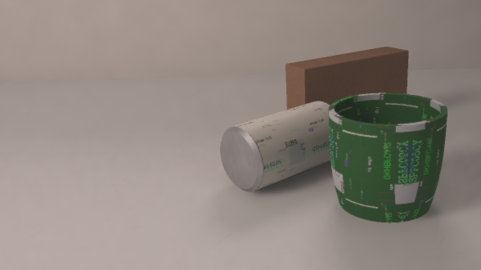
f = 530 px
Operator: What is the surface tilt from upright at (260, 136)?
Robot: 53 deg
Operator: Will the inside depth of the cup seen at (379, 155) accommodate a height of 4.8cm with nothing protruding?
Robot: Yep
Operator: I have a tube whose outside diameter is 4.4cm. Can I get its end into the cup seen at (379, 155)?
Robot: Yep
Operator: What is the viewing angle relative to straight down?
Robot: 71 deg
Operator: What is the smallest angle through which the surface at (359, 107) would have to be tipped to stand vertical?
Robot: 0 deg
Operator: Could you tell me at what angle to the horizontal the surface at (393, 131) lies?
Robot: 90 deg
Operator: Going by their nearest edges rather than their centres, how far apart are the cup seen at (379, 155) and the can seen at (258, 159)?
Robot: 3.1cm
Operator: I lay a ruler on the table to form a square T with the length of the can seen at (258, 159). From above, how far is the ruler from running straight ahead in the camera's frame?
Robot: 38 deg
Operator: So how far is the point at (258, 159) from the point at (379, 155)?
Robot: 11.6cm
